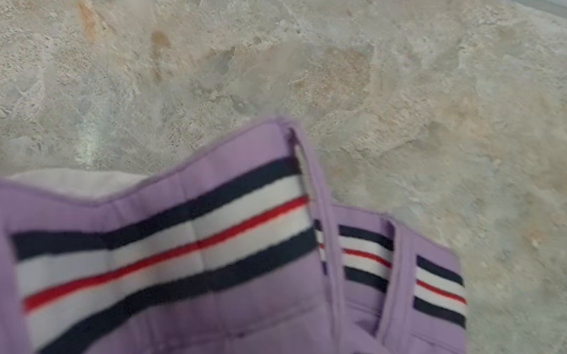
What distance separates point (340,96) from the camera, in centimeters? ~30 centimeters.
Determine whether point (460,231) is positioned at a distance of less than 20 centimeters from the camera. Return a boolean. False
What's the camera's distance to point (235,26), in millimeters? ~278 millimeters.
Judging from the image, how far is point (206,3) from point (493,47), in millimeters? ~201 millimeters.
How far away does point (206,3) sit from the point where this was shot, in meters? ~0.27 meters.
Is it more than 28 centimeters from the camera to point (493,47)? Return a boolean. True
